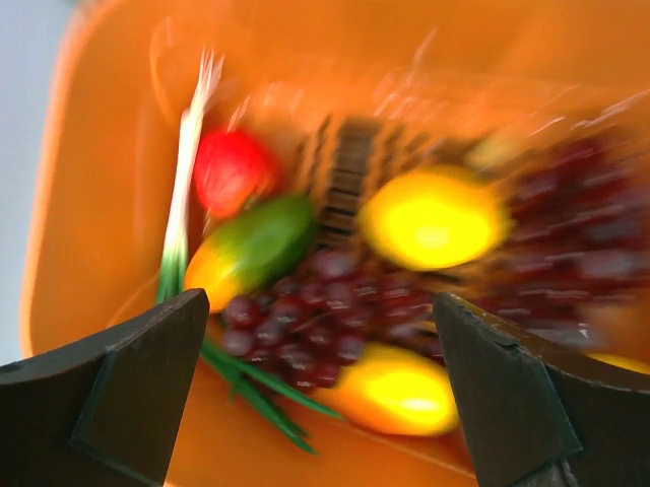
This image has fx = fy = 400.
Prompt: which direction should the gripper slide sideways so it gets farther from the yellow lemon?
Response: left

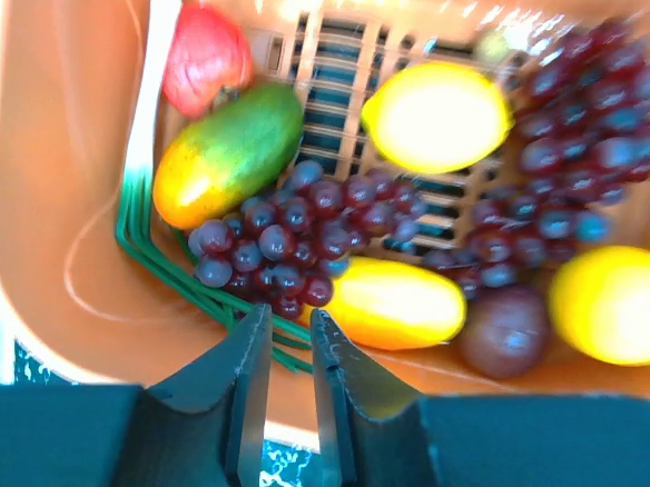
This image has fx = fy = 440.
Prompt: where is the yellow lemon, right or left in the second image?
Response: right

